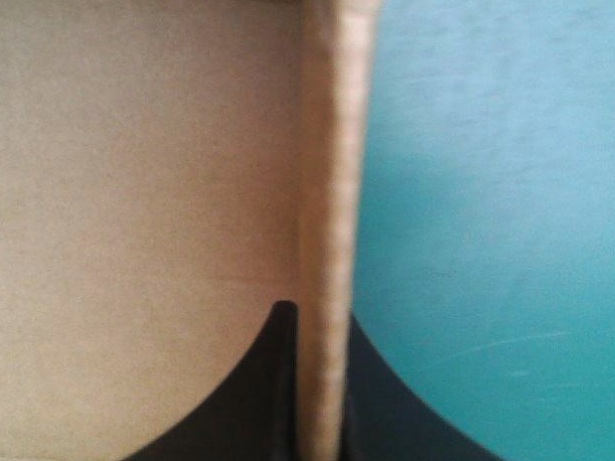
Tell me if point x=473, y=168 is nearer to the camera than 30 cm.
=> Yes
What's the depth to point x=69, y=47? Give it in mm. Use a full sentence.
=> The z-distance from the camera to point x=69, y=47 is 137 mm.
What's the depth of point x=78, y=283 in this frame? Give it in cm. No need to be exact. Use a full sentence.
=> The depth of point x=78, y=283 is 16 cm.
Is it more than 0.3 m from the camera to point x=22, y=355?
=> No
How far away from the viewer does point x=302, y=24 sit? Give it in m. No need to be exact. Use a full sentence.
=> From the lens, point x=302, y=24 is about 0.13 m away.
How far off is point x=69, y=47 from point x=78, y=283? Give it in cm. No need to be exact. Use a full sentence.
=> Measured in 3D, the distance from point x=78, y=283 to point x=69, y=47 is 7 cm.
